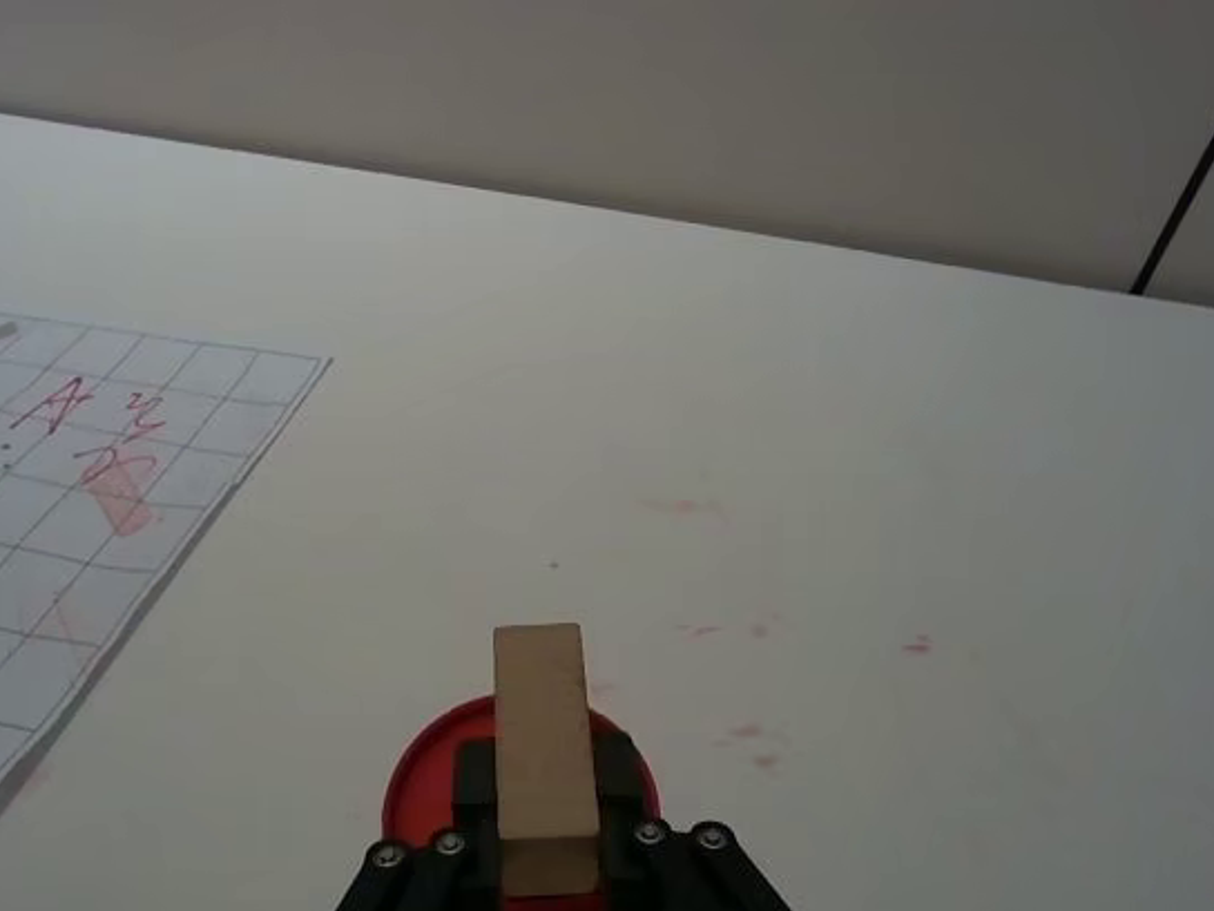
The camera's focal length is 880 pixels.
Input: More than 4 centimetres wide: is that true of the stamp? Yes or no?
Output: No
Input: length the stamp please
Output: 5.0 centimetres
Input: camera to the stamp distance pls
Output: 16.1 centimetres
